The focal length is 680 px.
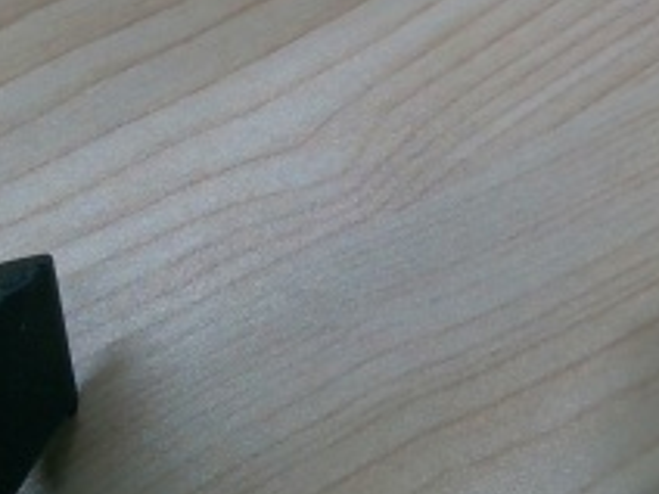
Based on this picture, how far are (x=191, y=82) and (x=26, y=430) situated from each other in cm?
6.7

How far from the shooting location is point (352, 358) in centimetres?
9.9

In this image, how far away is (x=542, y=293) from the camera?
0.103m

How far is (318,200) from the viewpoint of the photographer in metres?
0.110

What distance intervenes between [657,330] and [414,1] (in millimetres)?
73

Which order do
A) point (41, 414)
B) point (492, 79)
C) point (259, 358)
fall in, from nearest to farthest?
1. point (41, 414)
2. point (259, 358)
3. point (492, 79)

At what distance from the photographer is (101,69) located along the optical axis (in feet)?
0.399

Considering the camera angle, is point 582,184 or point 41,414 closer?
point 41,414

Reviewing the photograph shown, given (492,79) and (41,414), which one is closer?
(41,414)

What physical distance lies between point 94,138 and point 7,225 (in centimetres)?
2.0

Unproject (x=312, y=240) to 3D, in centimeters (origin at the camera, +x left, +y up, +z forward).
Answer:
(0.3, 0.1, 10.7)

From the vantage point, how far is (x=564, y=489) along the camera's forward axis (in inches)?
3.54

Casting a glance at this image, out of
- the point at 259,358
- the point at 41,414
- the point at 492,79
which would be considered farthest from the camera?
the point at 492,79

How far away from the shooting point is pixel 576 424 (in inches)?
3.69

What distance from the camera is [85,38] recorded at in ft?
0.409

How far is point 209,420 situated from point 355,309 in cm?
2.7

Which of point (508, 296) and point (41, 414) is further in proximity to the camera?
point (508, 296)

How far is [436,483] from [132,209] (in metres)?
0.063

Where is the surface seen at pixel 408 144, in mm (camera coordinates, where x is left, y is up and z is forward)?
(-13, 17, 114)

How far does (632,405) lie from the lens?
95mm

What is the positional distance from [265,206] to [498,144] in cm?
4.1

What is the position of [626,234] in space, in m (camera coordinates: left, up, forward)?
(-0.048, 0.002, 0.107)

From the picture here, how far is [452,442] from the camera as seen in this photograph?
0.305 feet
